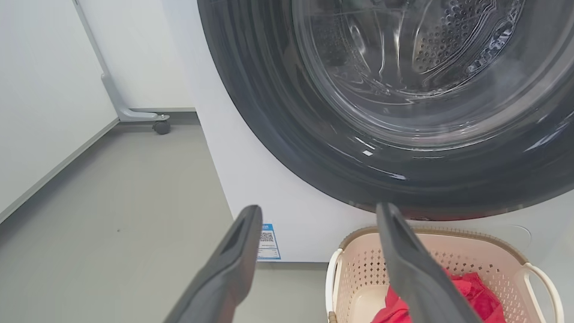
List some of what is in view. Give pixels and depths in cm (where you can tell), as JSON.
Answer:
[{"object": "glass bowl", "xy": [410, 41]}, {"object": "steel drum", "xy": [458, 29], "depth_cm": 32.4}]

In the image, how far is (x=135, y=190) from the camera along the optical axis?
33.47 inches

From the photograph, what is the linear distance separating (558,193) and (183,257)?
0.64 m

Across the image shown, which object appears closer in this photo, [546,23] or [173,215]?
[546,23]

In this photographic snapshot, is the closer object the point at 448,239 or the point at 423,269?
the point at 423,269

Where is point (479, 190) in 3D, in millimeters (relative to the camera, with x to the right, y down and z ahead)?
(234, 35, 336)

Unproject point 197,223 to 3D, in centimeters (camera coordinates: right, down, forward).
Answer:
(-20.8, 14.9, 71.5)

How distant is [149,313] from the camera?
542 millimetres

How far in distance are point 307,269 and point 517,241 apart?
0.37 meters

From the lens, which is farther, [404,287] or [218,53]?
[218,53]

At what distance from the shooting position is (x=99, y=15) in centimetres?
93.9

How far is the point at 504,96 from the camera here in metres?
0.33

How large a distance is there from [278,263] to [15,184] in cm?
66.8

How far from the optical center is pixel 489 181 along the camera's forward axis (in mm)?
335

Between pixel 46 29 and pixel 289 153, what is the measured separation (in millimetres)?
855

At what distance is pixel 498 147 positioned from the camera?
323mm

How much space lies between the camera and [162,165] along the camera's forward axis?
0.94 meters

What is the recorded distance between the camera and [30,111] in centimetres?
77.3
